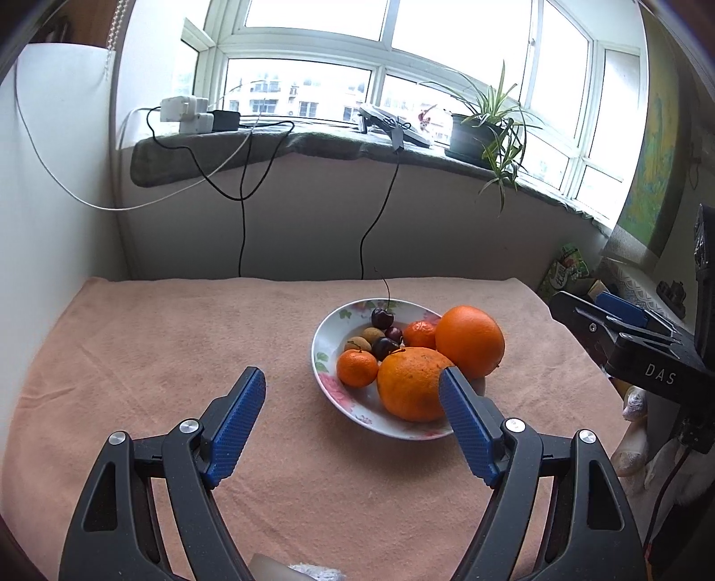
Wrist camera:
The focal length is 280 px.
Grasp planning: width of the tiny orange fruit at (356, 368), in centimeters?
3.6 centimeters wide.
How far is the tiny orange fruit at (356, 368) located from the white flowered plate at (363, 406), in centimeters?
Close to 3.5 centimeters.
